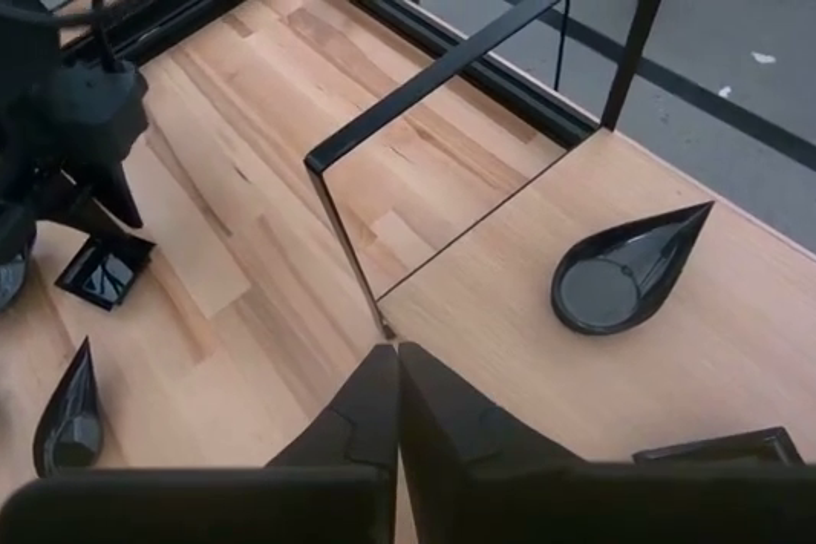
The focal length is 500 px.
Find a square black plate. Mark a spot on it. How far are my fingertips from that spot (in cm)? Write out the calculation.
Where the fingertips would meet: pixel (401, 364), depth ≈ 10.9 cm
Square black plate: pixel (101, 273), depth ≈ 38.9 cm
Ahead = object depth - fingertip depth = 38.9 - 10.9 = 28.0 cm
Right of the fingertips ≈ -20.7 cm
Down from the fingertips ≈ -2.4 cm
Straight-line distance = √(ahead² + right² + down²) = √(28.0² + (-20.7)² + (-2.4)²) = 34.9 cm
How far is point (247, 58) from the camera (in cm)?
49.9
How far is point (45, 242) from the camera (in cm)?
43.1
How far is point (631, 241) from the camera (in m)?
0.268
